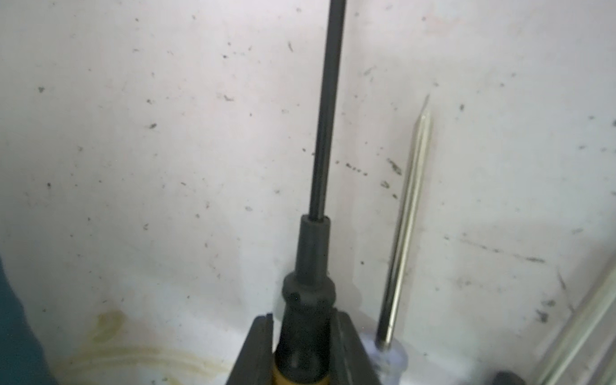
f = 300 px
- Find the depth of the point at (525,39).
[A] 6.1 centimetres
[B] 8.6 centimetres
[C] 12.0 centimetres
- B
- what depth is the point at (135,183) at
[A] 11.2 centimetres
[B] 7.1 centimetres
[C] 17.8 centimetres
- A
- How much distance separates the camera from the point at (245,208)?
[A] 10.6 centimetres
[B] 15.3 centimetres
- A
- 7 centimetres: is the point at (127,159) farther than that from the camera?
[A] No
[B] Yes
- B
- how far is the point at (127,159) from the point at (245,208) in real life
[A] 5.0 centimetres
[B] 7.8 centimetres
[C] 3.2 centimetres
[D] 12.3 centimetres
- A
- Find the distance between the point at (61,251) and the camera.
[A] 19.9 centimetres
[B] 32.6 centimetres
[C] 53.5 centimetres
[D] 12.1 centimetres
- D
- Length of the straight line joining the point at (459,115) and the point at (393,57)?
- 2.6 centimetres.
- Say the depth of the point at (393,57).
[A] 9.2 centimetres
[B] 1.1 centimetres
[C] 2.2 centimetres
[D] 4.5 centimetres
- A
